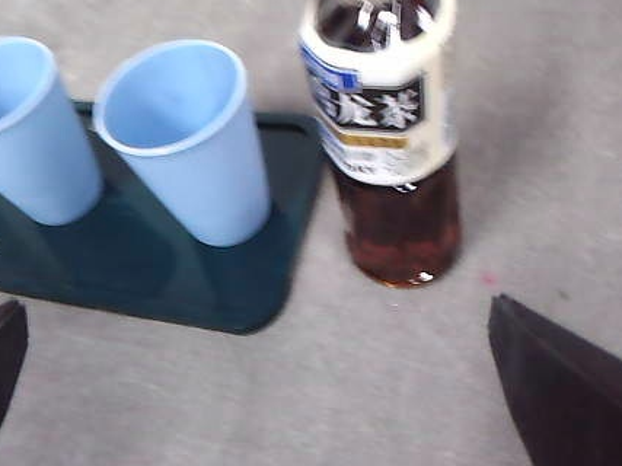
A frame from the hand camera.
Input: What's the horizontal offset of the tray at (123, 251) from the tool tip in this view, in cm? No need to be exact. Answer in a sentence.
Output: I need to move sideways to line up with the tray at (123, 251), and the move is 9 cm to the left.
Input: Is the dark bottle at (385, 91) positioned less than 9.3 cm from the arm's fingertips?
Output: No.
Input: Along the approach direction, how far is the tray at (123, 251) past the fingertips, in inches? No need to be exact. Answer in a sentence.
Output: Moving straight along its axis, the tool tip reaches the level of the tray at (123, 251) after 11 in.
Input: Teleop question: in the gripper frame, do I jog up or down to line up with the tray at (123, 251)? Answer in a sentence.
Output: To aim directly at the tray at (123, 251), the end effector must shift, in its own frame, down.
